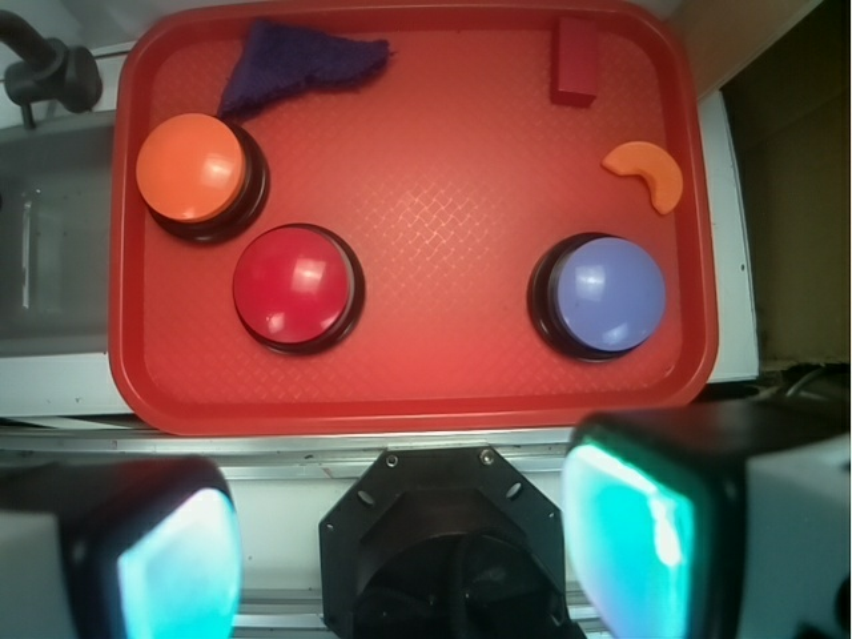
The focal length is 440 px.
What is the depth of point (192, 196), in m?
0.266
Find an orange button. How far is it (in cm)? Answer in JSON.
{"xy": [195, 169], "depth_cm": 26.6}
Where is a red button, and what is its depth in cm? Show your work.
Pixel: (296, 284)
Edge pixels: (251, 334), (342, 244)
Span in pixels = sqrt((342 - 251)^2 + (334 - 244)^2) = 128 px
Real span: about 7.8 cm
Depth = focal length * real span / span in pixels = 440 * 7.8 / 128 = 26.8 cm
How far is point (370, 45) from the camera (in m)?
0.289
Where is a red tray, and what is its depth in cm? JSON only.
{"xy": [439, 199], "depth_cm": 30.2}
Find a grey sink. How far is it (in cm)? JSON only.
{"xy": [53, 265], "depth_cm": 30.0}
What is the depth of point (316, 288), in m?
0.258
